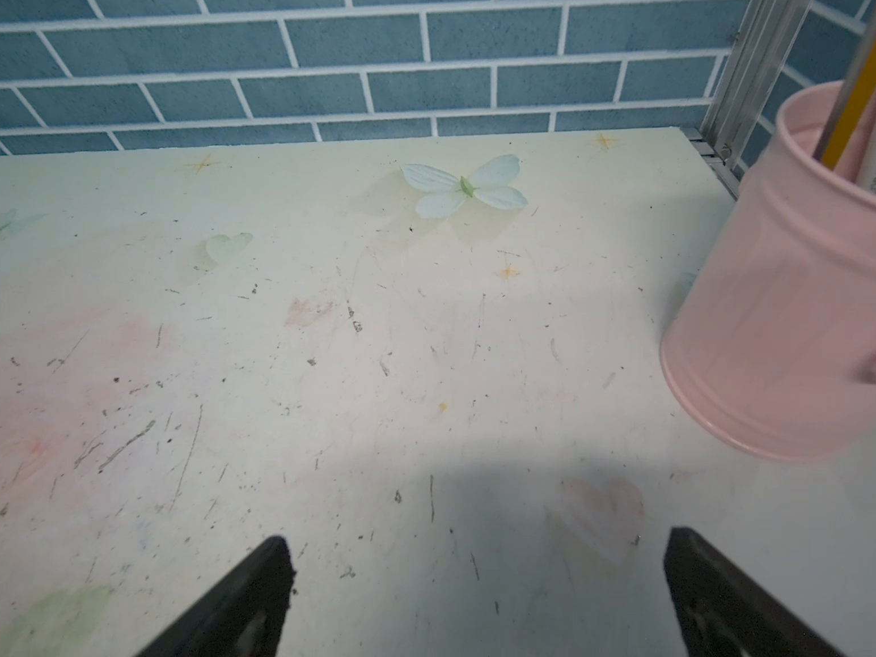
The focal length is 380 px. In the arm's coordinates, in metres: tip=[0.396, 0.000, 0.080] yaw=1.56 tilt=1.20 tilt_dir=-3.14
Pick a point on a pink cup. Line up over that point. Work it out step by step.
Pink cup: pixel (843, 308)
Where the gripper would land: (478, 602)
Gap right in the picture ≈ 0.116 m
Gap up in the picture ≈ 0.058 m
Picture right, in the arm's axes = (cos(yaw), sin(yaw)) = (cos(1.56), sin(1.56)) = (0.011, 1.000)
Picture up, in the arm's axes = (-sin(yaw), cos(yaw)) = (-1.000, 0.011)
Move = gap right · picture right + gap up · picture up = 0.116 · (0.011, 1.000) + 0.058 · (-1.000, 0.011) = (-0.057, 0.117) m
New position = tip + move = (0.396, 0.000) + (-0.057, 0.117) = (0.339, 0.117) m
Distance to move = √((-0.057)² + 0.117²) = 0.130 m
Already lined up (within 0.02 m)? 0.130 ≥ 0.02, so no
